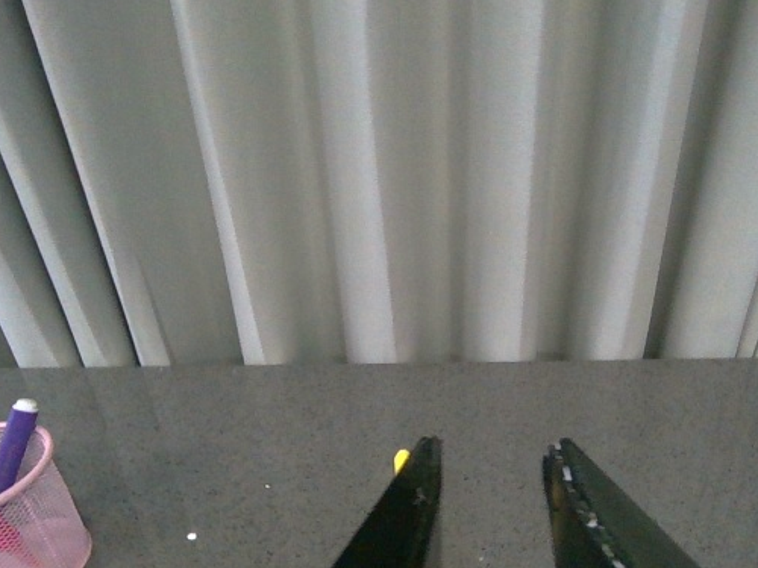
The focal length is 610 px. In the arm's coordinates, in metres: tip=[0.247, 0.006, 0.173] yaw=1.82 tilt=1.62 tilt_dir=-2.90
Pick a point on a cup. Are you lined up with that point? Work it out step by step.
Cup: at (8, 549)
Spot straight below the gripper: below the picture
Gap right in the picture ≈ -0.277 m
Gap up in the picture ≈ 0.186 m
Picture right, in the arm's axes = (cos(yaw), sin(yaw)) = (cos(1.82), sin(1.82)) = (-0.247, 0.969)
Picture up, in the arm's axes = (-sin(yaw), cos(yaw)) = (-0.969, -0.247)
Move = gap right × picture right + gap up × picture up = -0.277 × (-0.247, 0.969) + 0.186 × (-0.969, -0.247) = (-0.112, -0.314) m
New position = tip + move = (0.247, 0.006) + (-0.112, -0.314) = (0.135, -0.308) m
Distance to move = √((-0.112)² + (-0.314)²) = 0.333 m
Lined up (within 0.02 m)? 0.333 ≥ 0.02, so no
